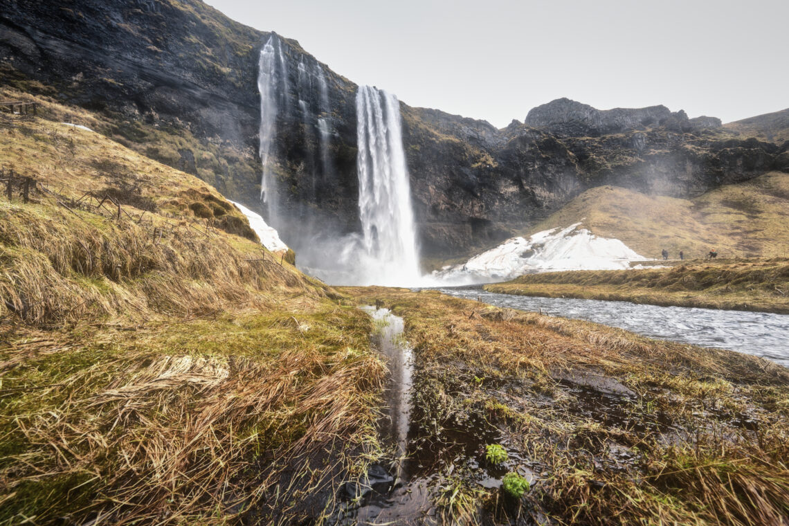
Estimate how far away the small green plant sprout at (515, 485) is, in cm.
213.9
